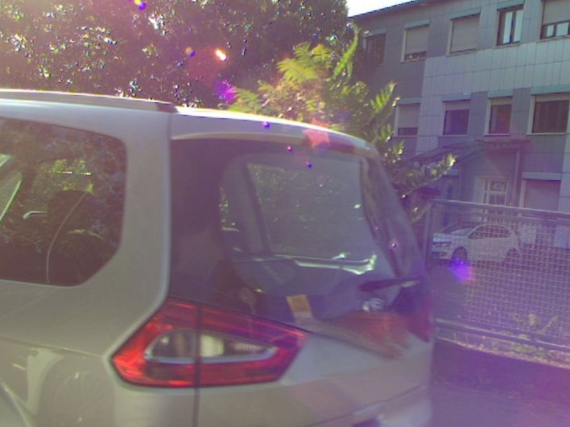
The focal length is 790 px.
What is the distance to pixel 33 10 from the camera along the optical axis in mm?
29827

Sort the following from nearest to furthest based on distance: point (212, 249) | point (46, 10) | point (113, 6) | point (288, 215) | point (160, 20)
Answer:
point (212, 249) → point (288, 215) → point (46, 10) → point (113, 6) → point (160, 20)

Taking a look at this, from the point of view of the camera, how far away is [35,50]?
30.8m

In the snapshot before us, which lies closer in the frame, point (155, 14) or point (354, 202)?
point (354, 202)

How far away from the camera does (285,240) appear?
8.11ft

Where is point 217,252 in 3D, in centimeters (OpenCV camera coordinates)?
(-18, 10, 221)

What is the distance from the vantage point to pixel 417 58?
3877 centimetres

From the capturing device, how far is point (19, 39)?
111ft

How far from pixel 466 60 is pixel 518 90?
3601mm

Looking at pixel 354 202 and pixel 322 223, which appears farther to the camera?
pixel 354 202

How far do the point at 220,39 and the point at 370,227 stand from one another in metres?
33.8

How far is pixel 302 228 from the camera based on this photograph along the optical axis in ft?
8.05

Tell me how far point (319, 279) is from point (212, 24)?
114ft

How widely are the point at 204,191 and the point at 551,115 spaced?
33.4m

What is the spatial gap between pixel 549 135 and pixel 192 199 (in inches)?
1086

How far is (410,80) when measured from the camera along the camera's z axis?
118 ft

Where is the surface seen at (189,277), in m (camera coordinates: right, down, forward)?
(-0.26, 0.17, 2.21)

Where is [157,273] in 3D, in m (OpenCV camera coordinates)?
(-0.34, 0.16, 2.19)

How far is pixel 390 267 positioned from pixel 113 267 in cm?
128

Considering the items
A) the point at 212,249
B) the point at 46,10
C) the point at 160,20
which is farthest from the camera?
the point at 160,20

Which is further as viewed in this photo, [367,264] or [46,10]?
[46,10]

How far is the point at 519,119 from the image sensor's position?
29.4 metres

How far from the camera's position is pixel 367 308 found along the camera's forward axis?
258cm
